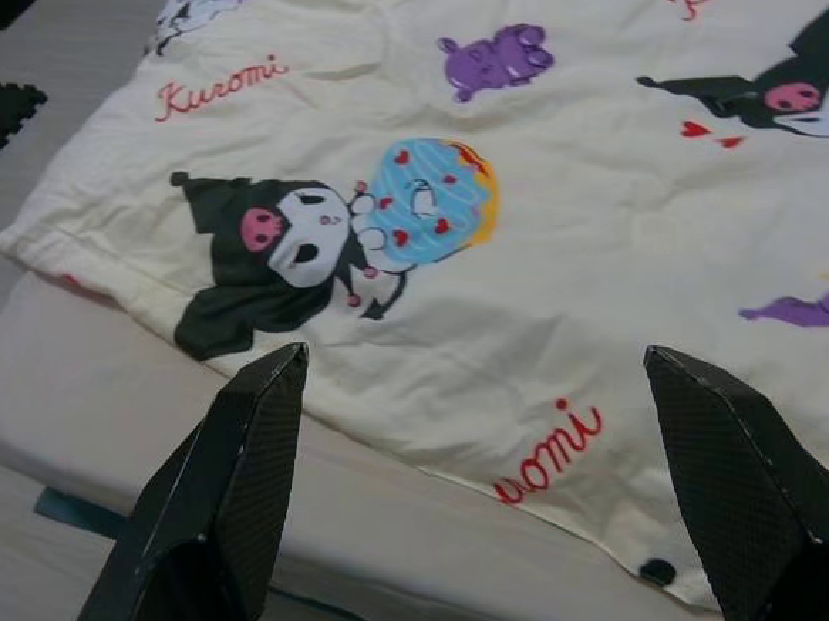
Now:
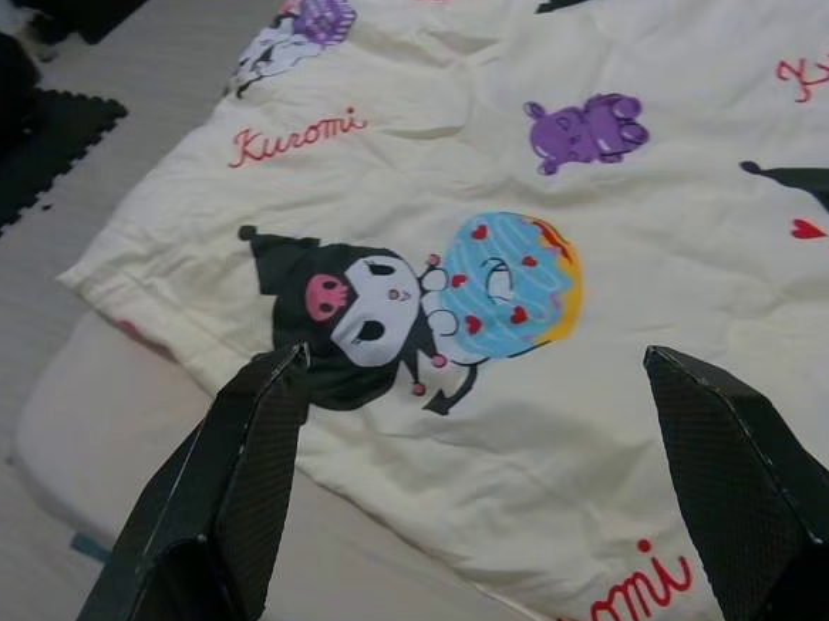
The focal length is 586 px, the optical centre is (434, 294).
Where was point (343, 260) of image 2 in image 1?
[274, 195]
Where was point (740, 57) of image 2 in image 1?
out of view
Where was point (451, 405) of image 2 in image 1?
[384, 310]
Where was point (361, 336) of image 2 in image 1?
[297, 259]
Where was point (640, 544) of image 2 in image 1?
[558, 404]
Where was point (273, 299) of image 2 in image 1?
[210, 237]
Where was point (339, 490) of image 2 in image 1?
hidden
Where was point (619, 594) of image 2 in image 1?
[543, 450]
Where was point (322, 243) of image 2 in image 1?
[253, 181]
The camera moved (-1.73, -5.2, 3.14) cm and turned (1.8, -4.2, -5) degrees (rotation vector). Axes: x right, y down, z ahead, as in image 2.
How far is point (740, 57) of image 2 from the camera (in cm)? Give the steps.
In image 1: out of view, so can't triangulate
Depth by eye ≈ 53.4 cm
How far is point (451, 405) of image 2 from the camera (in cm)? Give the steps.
In image 1: (384, 310)
Lens distortion: small
Corrected for the turn = (384, 310) rotated by (-1.8, 4.2, 5) degrees = (425, 326)
Shift in y = 326 - 405 = -79 px
Pixels from centre = 326 - 294 = 32 px
Depth = (focal length · move down - pixels from centre · move ahead) / shift = (586 · (-5.2) - 32 · 3.14) / (-79) = (-3047.2 - 100.48) / (-79) = -3147.68 / (-79) = 39.8 cm
